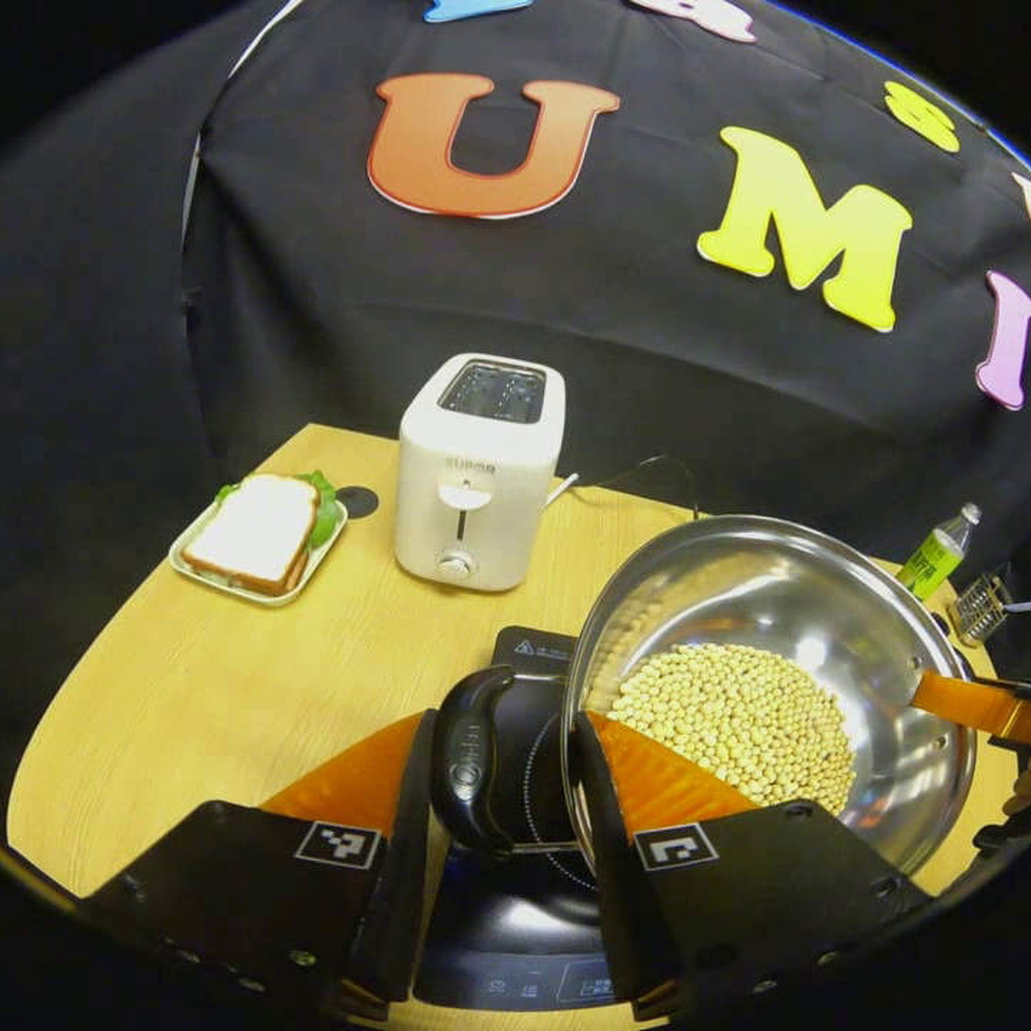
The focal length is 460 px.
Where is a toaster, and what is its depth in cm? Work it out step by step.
Location: (478, 473)
Edge pixels: (398, 456), (553, 486)
Size in pixels = sqrt((553 - 398)**2 + (486 - 456)**2) = 158 px
Real size ~ 11.0 cm
Distance from the camera = focal length * real size / size in pixels = 460 * 11.0 / 158 = 32.0 cm
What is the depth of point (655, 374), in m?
0.54
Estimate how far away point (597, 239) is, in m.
0.44
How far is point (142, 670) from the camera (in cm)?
23.6
